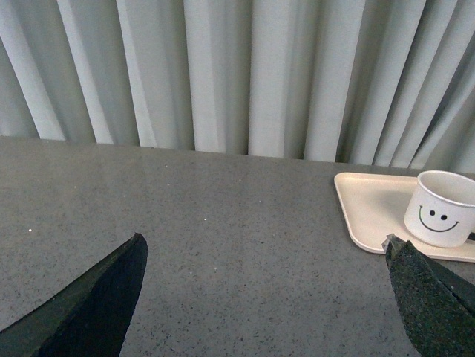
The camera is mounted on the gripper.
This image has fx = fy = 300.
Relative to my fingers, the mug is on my right.
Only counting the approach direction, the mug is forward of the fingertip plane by 259 millimeters.
